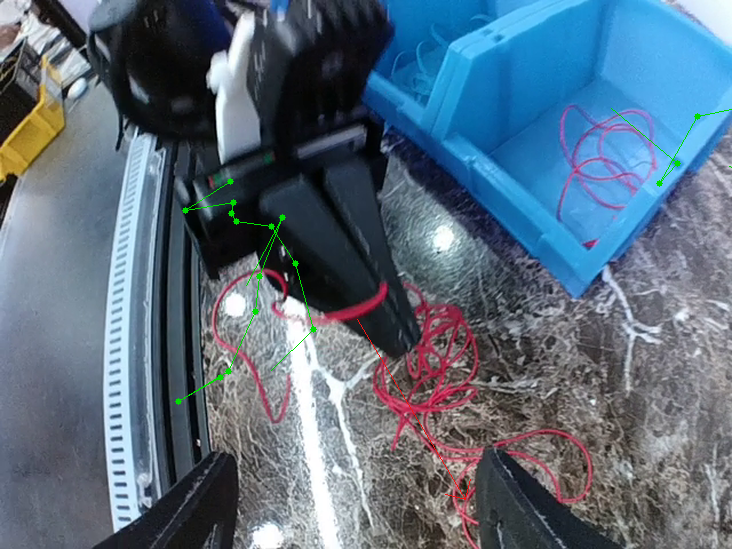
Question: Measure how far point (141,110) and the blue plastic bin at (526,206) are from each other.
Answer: about 9.0 inches

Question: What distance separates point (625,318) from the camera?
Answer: about 9.2 inches

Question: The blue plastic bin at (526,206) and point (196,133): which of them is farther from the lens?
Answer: the blue plastic bin at (526,206)

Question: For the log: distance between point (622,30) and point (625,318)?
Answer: about 10.2 inches

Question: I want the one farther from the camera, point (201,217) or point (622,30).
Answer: point (622,30)

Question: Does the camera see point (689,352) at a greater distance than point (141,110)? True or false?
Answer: true

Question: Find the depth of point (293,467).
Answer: about 10.1 inches

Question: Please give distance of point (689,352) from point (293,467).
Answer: about 11.9 inches

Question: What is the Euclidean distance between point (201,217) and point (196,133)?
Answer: about 2.7 inches

